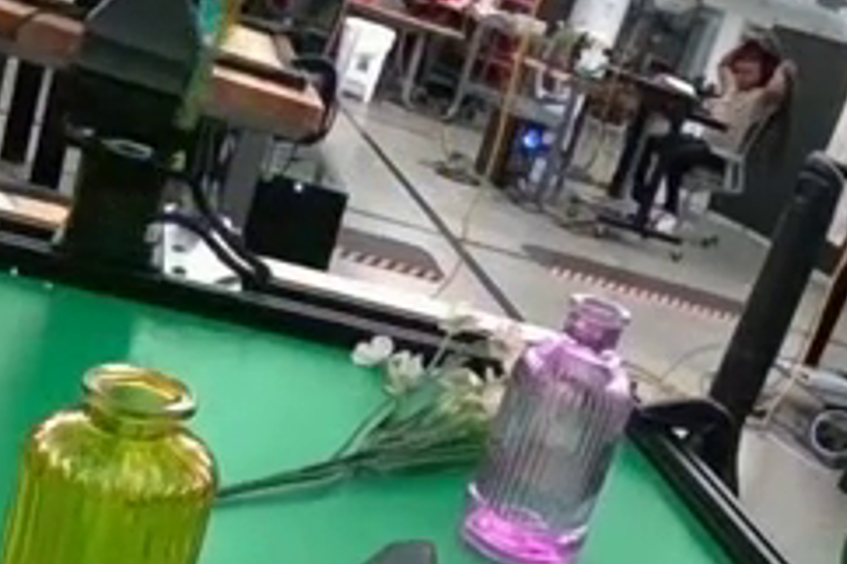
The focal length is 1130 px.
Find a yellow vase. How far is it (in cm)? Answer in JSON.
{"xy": [120, 474], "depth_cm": 34.5}
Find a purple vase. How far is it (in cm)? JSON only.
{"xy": [565, 411], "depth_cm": 52.7}
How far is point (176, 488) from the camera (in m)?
0.35
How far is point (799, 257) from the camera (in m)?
3.26
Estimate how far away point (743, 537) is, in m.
0.65
